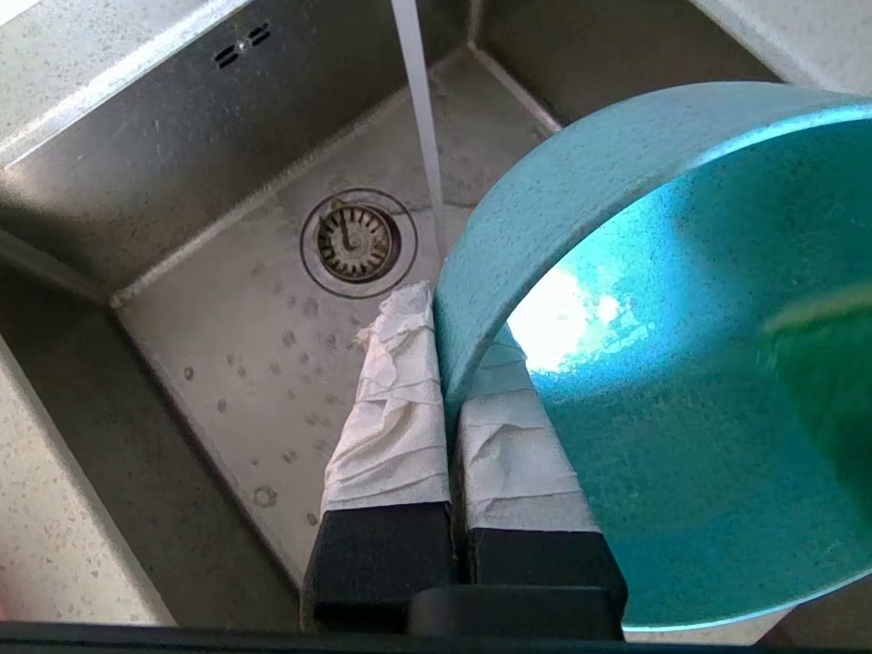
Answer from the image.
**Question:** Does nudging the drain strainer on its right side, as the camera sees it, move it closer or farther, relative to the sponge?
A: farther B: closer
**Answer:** A

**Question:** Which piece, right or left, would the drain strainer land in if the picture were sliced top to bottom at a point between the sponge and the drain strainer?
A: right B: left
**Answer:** B

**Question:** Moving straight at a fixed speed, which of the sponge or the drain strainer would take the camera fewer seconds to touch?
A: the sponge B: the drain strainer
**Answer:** A

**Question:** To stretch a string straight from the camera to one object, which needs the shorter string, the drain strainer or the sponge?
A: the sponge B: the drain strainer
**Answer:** A

